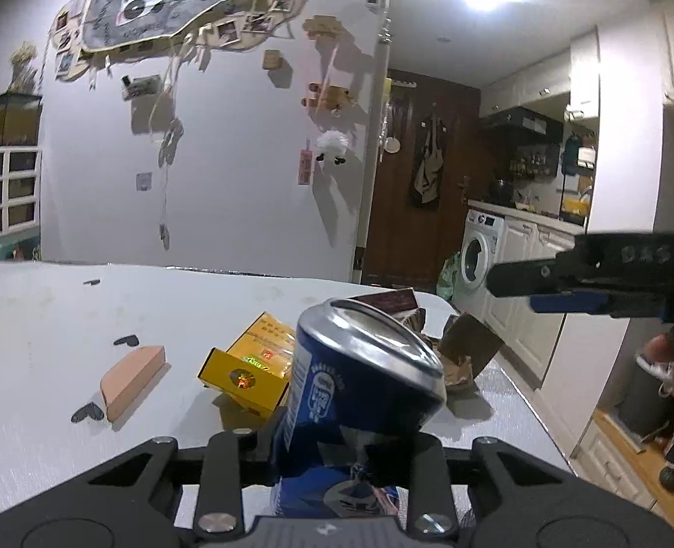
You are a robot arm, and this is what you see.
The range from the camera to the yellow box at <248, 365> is 22.1 centimetres.
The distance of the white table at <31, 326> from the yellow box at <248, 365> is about 30.4 centimetres.
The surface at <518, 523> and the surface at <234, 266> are 110.4 centimetres apart.
